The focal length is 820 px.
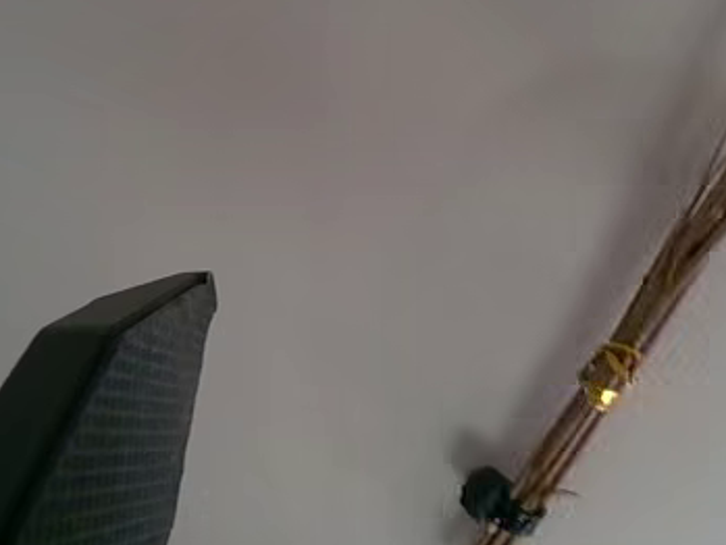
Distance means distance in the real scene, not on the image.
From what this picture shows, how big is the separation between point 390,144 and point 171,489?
0.273 ft

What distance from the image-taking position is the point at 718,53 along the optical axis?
139 millimetres

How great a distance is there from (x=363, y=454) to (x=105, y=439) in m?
0.100

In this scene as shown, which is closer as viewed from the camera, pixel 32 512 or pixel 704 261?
pixel 32 512

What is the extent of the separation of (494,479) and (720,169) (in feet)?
0.239

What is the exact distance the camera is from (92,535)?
0.071m

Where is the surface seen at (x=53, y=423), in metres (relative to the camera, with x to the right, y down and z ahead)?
(-0.024, 0.012, 0.067)

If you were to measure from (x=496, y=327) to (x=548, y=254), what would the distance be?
0.017 m

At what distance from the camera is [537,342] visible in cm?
15.8

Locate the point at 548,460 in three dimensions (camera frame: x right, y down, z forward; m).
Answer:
(0.035, 0.036, 0.156)

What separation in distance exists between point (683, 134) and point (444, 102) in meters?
0.044

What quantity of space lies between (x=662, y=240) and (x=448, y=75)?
0.051 meters

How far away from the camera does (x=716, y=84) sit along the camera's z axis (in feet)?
0.459

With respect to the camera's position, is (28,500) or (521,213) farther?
(521,213)

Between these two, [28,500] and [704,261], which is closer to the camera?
[28,500]

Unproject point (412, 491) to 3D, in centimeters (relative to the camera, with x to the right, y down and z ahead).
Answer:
(1.0, 4.4, 16.8)

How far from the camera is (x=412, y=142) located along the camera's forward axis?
155 millimetres

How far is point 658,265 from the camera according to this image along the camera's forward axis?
0.147 m

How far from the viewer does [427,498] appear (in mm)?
168

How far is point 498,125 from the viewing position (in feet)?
0.497

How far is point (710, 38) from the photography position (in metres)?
0.138
